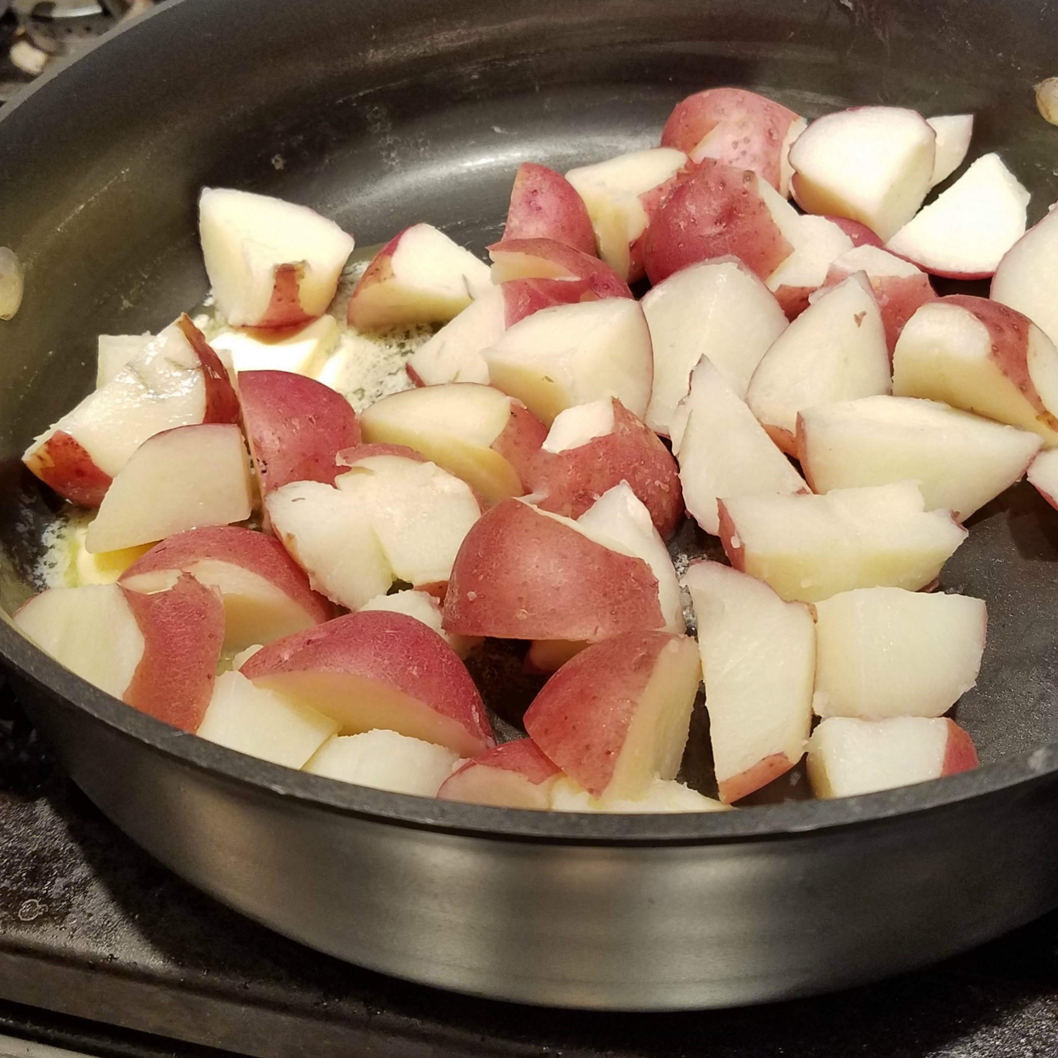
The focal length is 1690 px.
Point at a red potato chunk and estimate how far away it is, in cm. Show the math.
Location: (377, 679)
Endpoints: (261, 648), (484, 711)
Size in the image = sqrt((484 - 261)^2 + (711 - 648)^2) = 232 px
Physical size: about 4.8 cm
Distance from the camera = focal length * physical size / size in the image = 1690 * 4.8 / 232 = 35.0 cm
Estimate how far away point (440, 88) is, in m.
0.516
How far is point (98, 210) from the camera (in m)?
0.465
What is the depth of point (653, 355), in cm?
43.5
